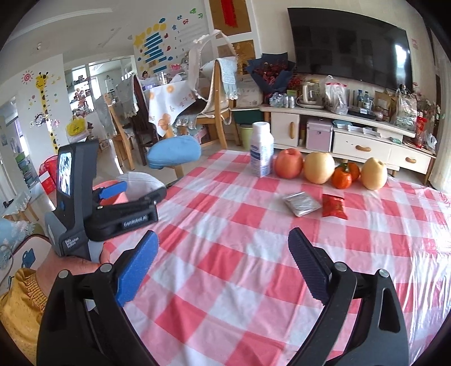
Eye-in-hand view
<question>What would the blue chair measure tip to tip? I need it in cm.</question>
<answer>26.8</answer>
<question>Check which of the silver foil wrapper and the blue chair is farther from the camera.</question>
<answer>blue chair</answer>
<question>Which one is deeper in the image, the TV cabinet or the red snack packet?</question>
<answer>TV cabinet</answer>
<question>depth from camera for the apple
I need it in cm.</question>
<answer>38.9</answer>
